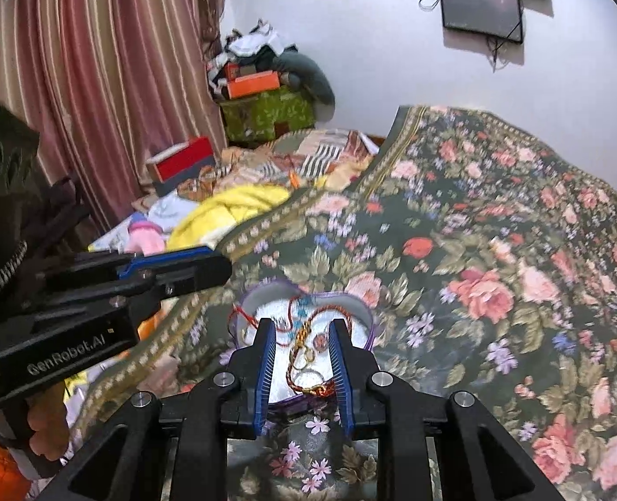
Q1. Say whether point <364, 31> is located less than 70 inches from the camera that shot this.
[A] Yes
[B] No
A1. A

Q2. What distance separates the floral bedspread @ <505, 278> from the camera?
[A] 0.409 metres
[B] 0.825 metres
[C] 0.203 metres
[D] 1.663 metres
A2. C

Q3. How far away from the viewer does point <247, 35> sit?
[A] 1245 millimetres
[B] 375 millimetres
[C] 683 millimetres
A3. A

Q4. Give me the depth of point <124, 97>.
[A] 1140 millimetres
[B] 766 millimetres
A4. A

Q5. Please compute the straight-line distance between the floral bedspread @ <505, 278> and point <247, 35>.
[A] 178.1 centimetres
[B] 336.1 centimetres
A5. A

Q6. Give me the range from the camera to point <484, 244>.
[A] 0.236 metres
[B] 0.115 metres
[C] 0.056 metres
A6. A

